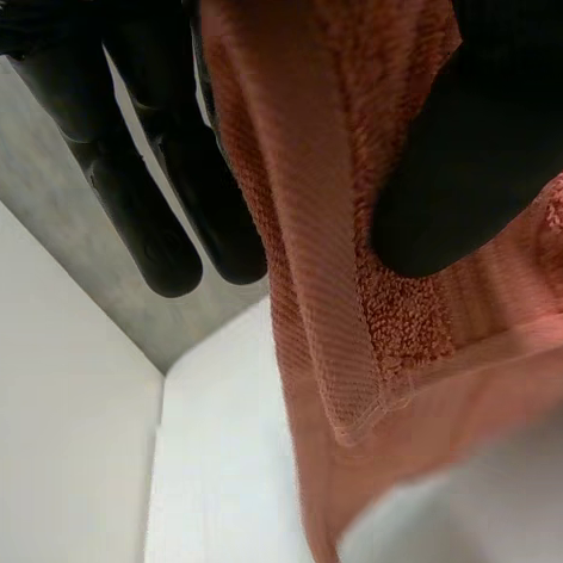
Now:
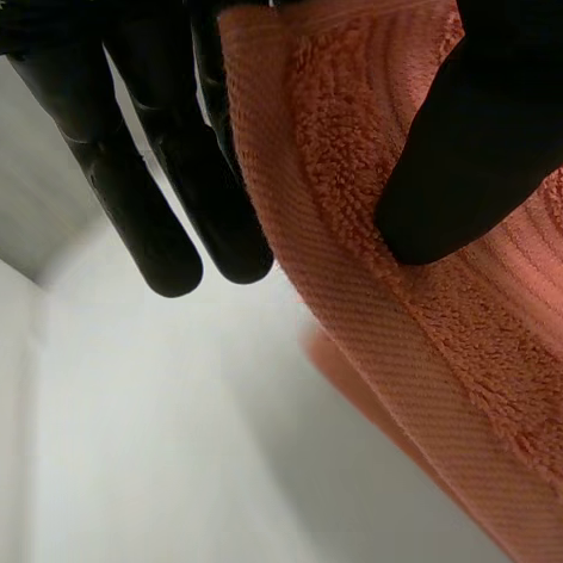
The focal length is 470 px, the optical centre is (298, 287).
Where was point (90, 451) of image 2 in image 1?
[199, 533]
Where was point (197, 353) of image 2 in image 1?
[292, 466]
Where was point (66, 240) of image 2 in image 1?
[192, 343]
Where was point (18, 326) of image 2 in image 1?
[149, 413]
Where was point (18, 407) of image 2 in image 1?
[145, 483]
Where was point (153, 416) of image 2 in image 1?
[252, 513]
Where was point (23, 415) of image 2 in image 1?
[147, 491]
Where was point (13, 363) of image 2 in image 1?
[144, 445]
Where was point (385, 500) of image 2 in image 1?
out of view
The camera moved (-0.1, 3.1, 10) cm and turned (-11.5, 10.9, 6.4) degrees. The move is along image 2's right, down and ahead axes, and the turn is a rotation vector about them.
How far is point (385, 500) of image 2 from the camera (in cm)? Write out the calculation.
In image 1: out of view, so can't triangulate
Estimated depth ≈ 20.0 cm
